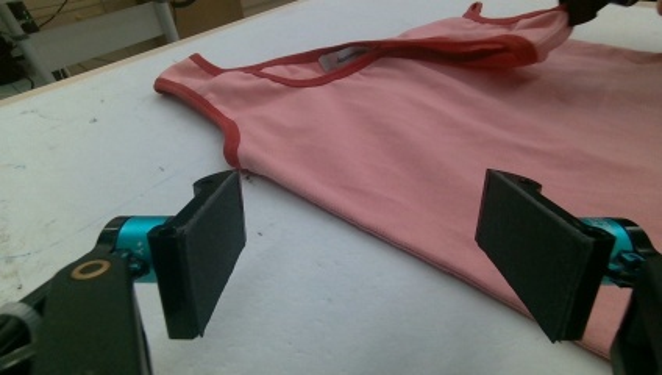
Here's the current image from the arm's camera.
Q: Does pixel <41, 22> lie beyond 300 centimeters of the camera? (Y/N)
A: N
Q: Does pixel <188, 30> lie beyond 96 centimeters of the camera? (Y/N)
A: Y
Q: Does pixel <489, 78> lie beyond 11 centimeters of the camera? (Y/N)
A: Y
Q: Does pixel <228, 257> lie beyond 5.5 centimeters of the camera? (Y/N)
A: Y
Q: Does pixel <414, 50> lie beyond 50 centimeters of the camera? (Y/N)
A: N
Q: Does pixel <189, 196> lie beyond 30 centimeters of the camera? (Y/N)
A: N
